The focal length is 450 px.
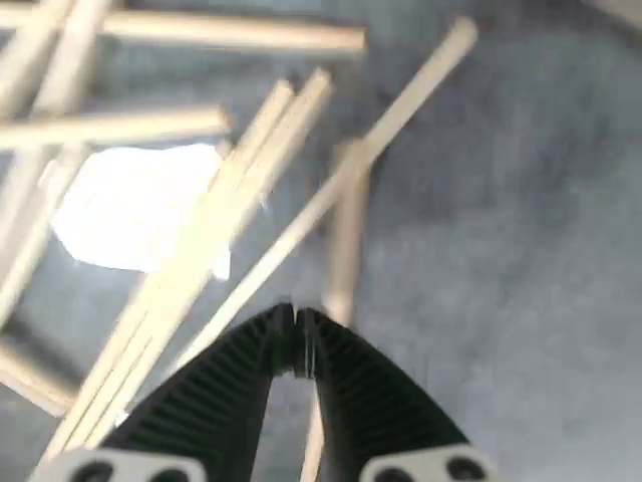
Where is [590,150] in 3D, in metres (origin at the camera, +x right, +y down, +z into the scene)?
(0.074, -0.026, 0.130)

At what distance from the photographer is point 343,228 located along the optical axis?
5.56 inches

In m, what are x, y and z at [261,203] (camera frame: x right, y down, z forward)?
(-0.021, -0.012, 0.137)

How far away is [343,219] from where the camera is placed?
14.0cm

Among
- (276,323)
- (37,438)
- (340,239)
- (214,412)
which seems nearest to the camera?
(214,412)

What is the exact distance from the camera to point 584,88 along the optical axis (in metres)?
0.121

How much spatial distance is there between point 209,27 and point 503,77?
7.7 centimetres

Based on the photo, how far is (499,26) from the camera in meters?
0.114

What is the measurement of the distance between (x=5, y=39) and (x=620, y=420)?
0.245 metres

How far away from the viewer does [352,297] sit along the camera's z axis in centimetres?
15.4

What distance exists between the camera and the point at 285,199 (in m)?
0.137

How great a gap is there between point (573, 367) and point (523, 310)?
35mm

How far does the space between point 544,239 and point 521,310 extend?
0.028m

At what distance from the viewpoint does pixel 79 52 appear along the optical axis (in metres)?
0.117

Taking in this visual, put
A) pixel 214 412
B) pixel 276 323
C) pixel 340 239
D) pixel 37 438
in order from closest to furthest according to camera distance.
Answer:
pixel 214 412 < pixel 276 323 < pixel 340 239 < pixel 37 438

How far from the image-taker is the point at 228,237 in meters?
0.143

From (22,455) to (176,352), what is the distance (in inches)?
3.78

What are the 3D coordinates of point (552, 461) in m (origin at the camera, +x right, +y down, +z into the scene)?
(0.095, 0.094, 0.195)

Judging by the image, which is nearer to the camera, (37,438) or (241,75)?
(241,75)

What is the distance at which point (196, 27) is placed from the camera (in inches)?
4.48

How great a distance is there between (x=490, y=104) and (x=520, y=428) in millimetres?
133

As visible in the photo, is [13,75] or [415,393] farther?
[13,75]

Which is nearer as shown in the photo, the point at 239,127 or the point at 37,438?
the point at 239,127
